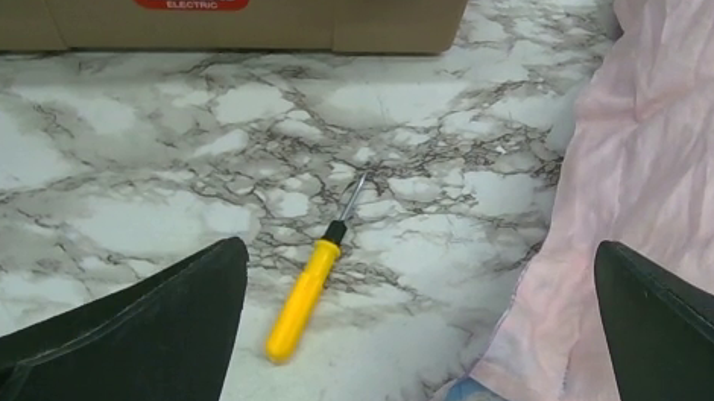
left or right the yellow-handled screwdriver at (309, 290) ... left
